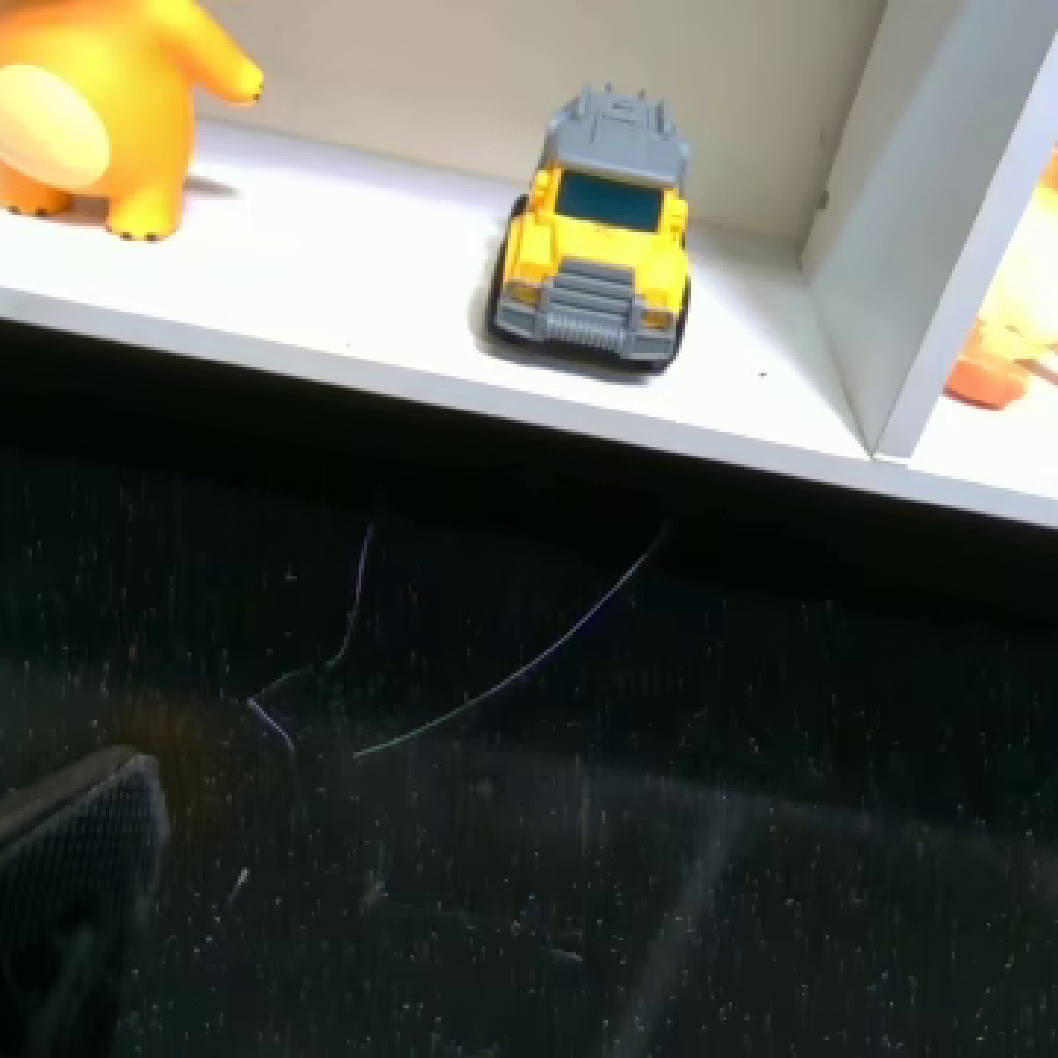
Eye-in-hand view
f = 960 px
Question: In the horizontal range covered by the yellow plush duck and the shelved yellow truck, is the yellow plush duck at the right or left end?
Answer: right

Question: If this photo were flipped vertically, top to bottom, would the yellow plush duck be on the left or right side of the shelved yellow truck?
Answer: right

